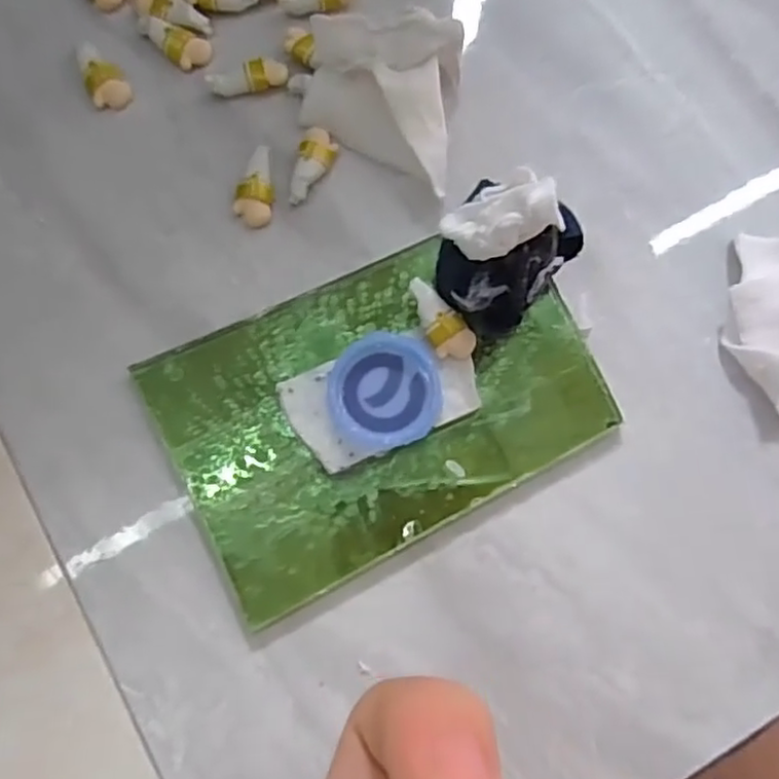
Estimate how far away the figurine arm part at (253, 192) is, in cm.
18.0
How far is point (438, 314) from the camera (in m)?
0.162
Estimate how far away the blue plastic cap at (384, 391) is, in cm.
16.4
